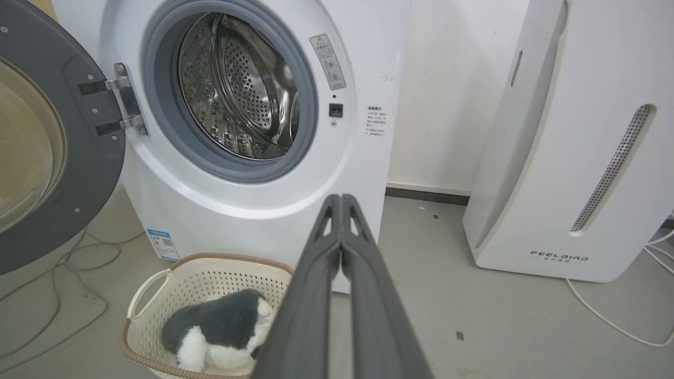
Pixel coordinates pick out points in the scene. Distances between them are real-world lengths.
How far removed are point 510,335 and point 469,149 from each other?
1.877ft

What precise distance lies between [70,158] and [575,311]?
114.9 centimetres

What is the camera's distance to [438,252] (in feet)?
2.668

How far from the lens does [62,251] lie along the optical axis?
0.788 metres

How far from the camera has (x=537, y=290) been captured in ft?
2.256

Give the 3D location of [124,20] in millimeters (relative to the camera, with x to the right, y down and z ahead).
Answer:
(-363, -286, 421)

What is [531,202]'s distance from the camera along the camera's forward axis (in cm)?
59.1

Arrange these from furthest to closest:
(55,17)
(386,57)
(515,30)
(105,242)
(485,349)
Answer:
(105,242)
(515,30)
(485,349)
(55,17)
(386,57)

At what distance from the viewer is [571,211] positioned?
1.898 feet

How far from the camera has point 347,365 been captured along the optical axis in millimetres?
528

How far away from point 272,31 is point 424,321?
68.1 cm

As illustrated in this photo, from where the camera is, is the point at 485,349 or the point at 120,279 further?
the point at 120,279

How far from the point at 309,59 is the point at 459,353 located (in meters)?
0.660

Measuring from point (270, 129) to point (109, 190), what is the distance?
1.599 ft

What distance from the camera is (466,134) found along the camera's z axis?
2.870 feet

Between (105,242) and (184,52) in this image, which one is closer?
(184,52)

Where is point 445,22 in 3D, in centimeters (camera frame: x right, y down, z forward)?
(31.2, -47.4, 73.2)

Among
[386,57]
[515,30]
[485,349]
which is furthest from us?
[515,30]

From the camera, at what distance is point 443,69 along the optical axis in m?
0.793

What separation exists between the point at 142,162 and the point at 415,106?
0.786 metres

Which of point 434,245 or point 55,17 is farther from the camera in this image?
point 434,245

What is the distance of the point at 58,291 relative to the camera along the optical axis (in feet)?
2.181

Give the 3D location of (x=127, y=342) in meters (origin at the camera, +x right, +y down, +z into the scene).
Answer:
(-0.353, 0.261, 0.418)
